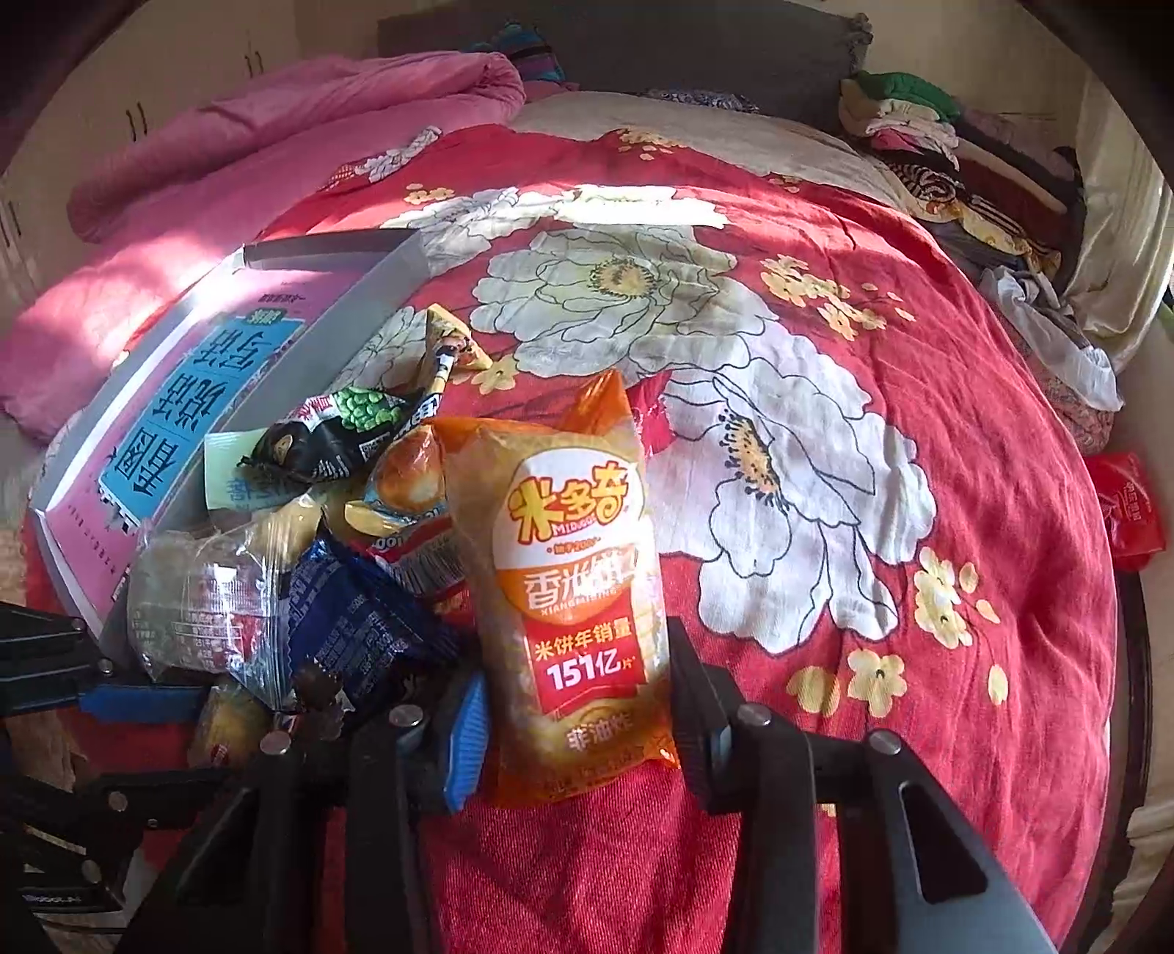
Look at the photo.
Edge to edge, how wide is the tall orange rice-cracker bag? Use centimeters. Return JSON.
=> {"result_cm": 4.0}
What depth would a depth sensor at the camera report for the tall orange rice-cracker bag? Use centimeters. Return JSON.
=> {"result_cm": 8.7}
